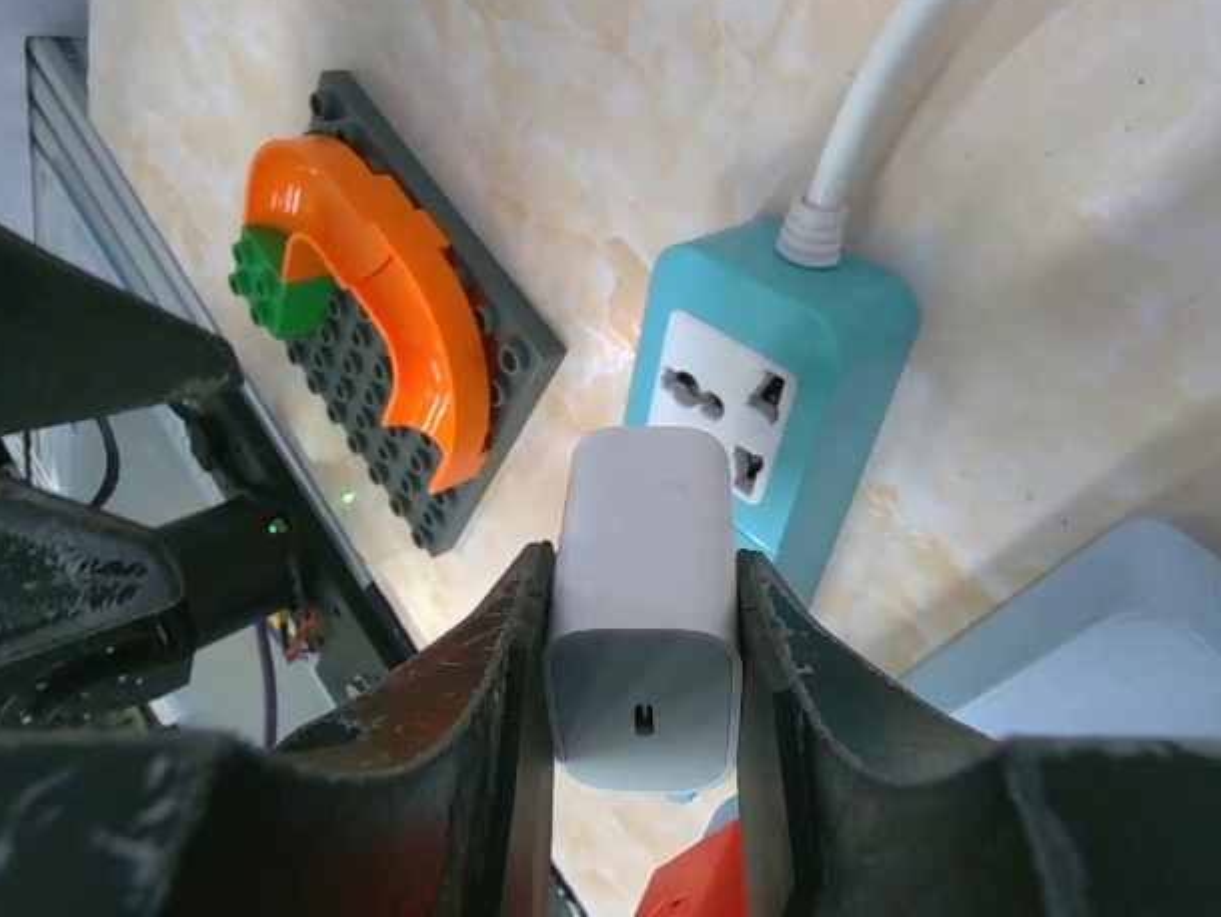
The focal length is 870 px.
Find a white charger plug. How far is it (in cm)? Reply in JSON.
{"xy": [643, 651], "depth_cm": 11.3}
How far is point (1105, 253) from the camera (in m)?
0.153
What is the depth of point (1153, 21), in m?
0.137
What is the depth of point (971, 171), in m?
0.164
